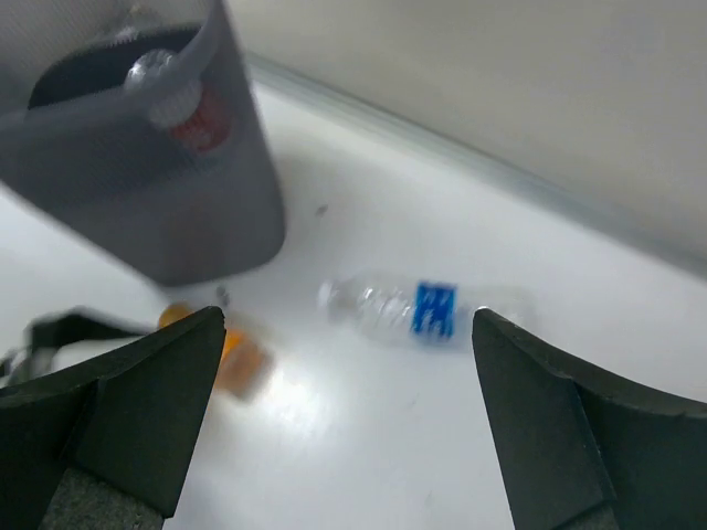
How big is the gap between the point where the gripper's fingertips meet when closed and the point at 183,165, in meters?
0.264

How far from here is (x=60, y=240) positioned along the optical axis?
1.954ft

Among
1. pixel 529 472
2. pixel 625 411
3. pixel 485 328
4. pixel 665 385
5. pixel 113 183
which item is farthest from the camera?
pixel 665 385

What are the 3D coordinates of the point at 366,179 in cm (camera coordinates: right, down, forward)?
(0.4, -11.3, 59.5)

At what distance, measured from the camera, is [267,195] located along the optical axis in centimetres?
46.9

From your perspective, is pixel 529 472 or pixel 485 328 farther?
pixel 485 328

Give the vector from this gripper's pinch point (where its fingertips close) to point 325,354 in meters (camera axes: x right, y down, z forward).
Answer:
(-0.037, 0.085, 0.337)

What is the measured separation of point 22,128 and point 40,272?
377 mm

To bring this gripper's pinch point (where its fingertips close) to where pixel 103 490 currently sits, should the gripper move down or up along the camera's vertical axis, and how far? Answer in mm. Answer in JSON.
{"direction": "down", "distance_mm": 25}

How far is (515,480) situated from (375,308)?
1.301 ft

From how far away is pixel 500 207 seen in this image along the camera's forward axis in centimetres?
55.4

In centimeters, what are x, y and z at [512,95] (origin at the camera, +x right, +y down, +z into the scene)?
(17.1, -19.2, 49.7)

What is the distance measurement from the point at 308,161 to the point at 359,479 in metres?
0.414

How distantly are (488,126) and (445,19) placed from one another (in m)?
0.145

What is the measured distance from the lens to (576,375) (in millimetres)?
87

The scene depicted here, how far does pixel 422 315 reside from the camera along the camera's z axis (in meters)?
0.440

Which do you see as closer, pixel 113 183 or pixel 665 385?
pixel 113 183

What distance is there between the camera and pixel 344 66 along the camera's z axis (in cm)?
63.6

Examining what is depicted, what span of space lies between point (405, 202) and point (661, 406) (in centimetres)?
51.4

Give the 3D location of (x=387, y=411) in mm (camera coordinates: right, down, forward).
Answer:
(25, 156, 452)

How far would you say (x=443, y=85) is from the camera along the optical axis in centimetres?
54.8

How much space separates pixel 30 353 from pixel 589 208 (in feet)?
1.937

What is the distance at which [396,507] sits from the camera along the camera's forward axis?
41.0 centimetres

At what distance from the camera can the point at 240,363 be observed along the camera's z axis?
1.489 ft

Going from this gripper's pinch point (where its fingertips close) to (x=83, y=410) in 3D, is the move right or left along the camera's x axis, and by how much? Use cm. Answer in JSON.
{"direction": "left", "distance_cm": 4.4}

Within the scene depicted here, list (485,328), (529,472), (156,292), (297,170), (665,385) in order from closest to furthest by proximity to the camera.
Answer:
(529,472), (485,328), (665,385), (156,292), (297,170)

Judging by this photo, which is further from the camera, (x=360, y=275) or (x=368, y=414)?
(x=360, y=275)
